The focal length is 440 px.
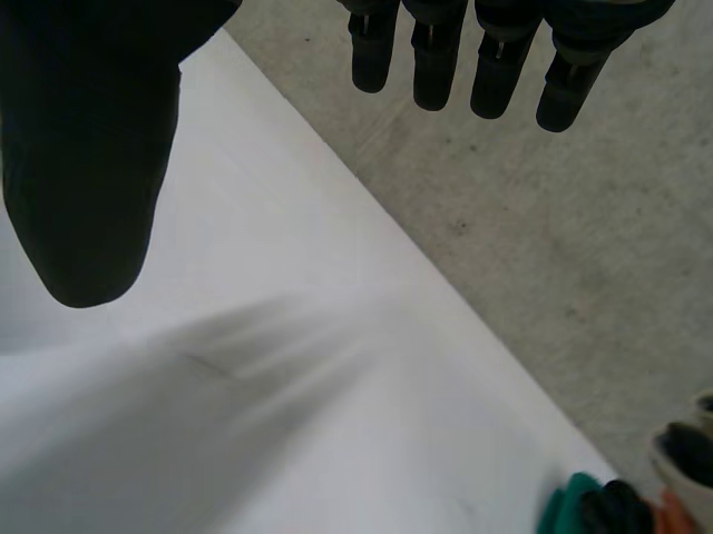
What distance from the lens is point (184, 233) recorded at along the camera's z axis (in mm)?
314

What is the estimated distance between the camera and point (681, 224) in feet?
1.849

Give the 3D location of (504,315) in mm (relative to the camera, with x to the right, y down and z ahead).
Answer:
(233, 80, 673)

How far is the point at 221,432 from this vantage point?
0.224m

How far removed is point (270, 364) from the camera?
0.283 metres

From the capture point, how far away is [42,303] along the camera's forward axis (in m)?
0.205

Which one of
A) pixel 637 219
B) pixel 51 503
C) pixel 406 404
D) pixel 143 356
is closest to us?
pixel 51 503

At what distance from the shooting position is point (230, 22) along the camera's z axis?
824 mm

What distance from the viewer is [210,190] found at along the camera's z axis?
1.240ft

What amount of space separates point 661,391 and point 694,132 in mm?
343

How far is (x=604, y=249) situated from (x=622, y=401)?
217 mm

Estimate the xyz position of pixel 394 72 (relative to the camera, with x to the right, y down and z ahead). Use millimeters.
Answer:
(68, -305, 700)

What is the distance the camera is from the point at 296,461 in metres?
0.243

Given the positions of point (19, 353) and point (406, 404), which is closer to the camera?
point (19, 353)

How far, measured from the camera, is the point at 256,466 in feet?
0.734

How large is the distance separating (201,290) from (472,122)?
1.711 feet

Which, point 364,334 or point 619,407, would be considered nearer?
point 364,334

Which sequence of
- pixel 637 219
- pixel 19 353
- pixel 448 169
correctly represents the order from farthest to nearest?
1. pixel 448 169
2. pixel 637 219
3. pixel 19 353

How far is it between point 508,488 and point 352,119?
587 millimetres

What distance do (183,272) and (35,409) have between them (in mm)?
126

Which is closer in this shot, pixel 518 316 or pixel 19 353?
pixel 19 353

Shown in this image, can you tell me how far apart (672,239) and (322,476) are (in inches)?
22.16

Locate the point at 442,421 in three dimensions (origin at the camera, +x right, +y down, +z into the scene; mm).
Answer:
(79, 138, 383)
